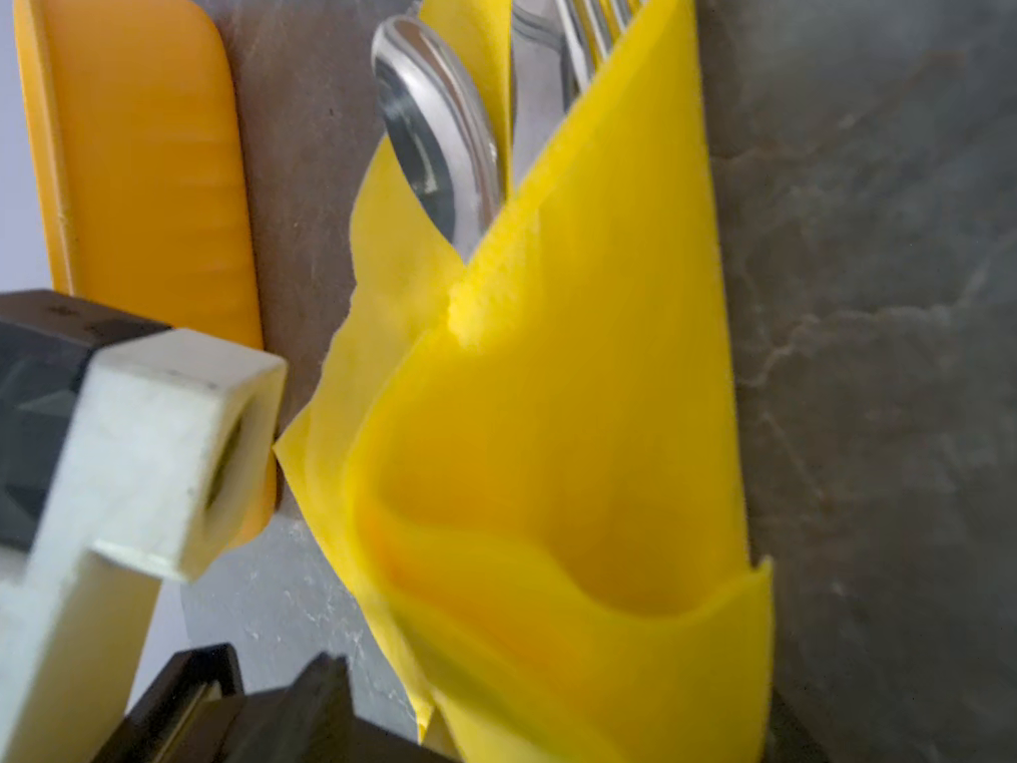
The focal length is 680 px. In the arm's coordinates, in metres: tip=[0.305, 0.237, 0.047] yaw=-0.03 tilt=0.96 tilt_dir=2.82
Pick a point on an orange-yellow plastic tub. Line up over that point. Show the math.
Orange-yellow plastic tub: at (119, 50)
Spot straight below the gripper: (518, 691)
Offset right in the image ≈ -0.225 m
Offset up in the image ≈ 0.099 m
Image right, in the arm's axes = (cos(yaw), sin(yaw)) = (cos(-0.03), sin(-0.03)) = (1.000, -0.030)
Image up, in the arm's axes = (-sin(yaw), cos(yaw)) = (0.030, 1.000)
Move = offset right × image right + offset up × image up = -0.225 × (1.000, -0.030) + 0.099 × (0.030, 1.000) = (-0.222, 0.106) m
Target = tip + move = (0.305, 0.237) + (-0.222, 0.106) = (0.083, 0.343) m
Length of the move = √((-0.222)² + 0.106²) = 0.246 m
Lined up before the move (within 0.02 m)? 0.246 ≥ 0.02, so no
